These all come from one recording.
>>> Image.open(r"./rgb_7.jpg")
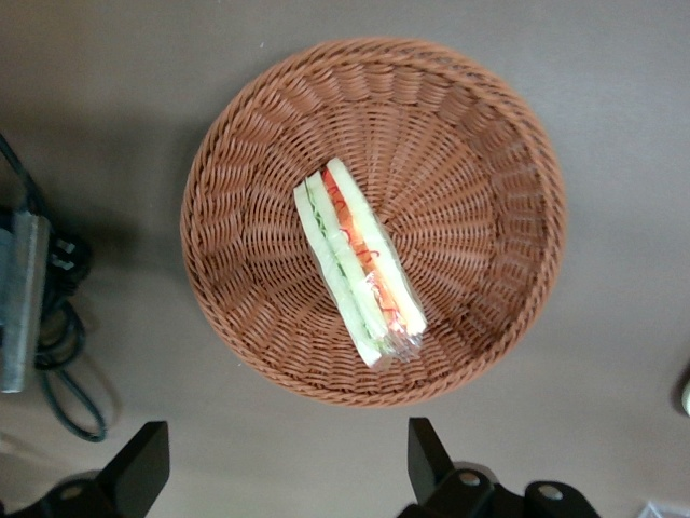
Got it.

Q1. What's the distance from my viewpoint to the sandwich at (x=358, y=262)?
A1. Roughly 27.9 cm

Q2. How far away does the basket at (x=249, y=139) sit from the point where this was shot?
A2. Roughly 31.3 cm

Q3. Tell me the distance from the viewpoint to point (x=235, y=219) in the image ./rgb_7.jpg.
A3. Roughly 35.1 cm

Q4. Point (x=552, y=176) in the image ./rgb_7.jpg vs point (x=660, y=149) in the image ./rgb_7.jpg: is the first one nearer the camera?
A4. Yep

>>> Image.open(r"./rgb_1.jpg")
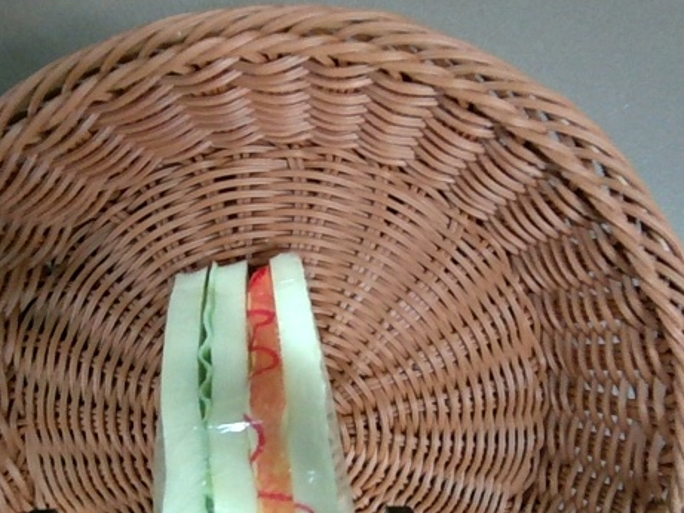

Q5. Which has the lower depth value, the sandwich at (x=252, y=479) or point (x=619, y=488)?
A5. The sandwich at (x=252, y=479)

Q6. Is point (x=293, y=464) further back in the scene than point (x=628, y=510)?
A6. Nope

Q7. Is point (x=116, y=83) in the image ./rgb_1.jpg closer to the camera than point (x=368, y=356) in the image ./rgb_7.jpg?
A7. Yep

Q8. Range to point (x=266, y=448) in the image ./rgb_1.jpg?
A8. Roughly 15.0 cm

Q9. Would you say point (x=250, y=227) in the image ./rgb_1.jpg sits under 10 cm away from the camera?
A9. Nope

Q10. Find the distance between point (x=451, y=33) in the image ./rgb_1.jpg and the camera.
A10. Roughly 22.5 cm

